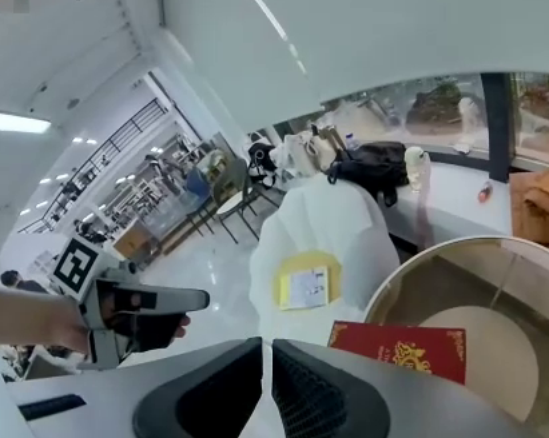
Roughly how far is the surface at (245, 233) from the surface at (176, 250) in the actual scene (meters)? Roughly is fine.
Approx. 1.5 m.
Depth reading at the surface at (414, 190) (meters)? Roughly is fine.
Approx. 0.7 m.
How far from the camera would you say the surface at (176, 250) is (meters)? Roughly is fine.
Approx. 3.0 m.
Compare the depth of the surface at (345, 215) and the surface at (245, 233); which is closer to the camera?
The surface at (345, 215).
